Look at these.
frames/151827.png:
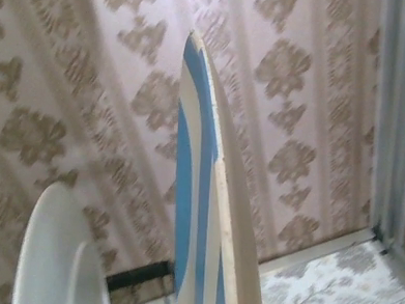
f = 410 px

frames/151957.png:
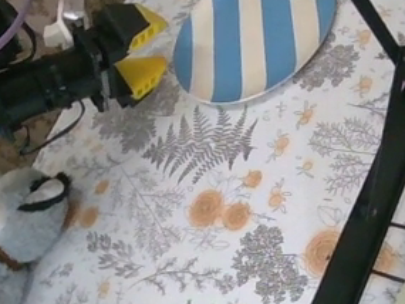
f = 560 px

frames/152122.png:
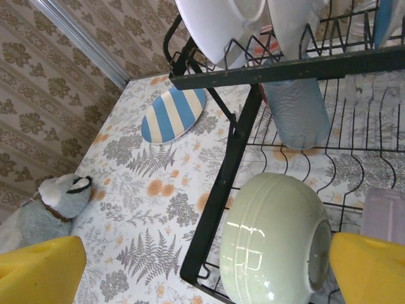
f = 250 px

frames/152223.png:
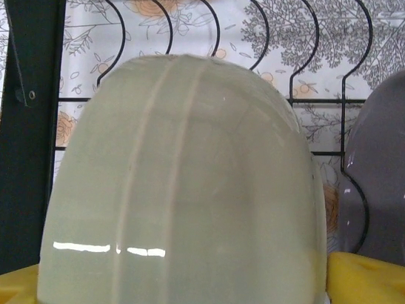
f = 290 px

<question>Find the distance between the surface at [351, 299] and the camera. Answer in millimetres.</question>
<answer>approx. 78 mm</answer>
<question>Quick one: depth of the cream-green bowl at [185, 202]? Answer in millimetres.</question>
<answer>approx. 69 mm</answer>
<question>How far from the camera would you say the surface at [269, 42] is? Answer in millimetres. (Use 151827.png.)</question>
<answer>approx. 442 mm</answer>
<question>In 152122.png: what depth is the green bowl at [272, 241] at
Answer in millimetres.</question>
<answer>approx. 218 mm</answer>
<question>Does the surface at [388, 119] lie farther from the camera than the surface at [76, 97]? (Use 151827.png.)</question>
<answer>yes</answer>
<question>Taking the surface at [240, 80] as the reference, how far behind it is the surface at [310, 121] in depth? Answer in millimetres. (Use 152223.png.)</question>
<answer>approx. 131 mm</answer>
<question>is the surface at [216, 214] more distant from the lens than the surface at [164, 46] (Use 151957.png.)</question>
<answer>no</answer>
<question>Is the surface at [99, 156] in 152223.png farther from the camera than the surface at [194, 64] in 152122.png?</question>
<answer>no</answer>
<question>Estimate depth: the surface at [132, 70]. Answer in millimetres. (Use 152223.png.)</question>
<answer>approx. 87 mm</answer>
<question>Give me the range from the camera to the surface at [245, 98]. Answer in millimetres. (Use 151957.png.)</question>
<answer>approx. 582 mm</answer>
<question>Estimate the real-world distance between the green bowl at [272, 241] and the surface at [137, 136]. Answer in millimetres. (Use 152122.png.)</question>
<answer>approx. 548 mm</answer>
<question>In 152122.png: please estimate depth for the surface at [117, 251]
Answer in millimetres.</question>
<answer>approx. 509 mm</answer>
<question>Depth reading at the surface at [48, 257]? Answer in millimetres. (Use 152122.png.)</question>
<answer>approx. 74 mm</answer>
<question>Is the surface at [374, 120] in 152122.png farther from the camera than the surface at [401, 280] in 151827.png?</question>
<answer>no</answer>
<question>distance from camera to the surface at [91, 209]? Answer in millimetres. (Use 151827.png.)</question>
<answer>approx. 513 mm</answer>
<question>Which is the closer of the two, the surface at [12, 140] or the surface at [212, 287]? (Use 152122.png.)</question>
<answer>the surface at [212, 287]</answer>
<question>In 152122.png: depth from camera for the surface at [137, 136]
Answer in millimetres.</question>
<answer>approx. 692 mm</answer>
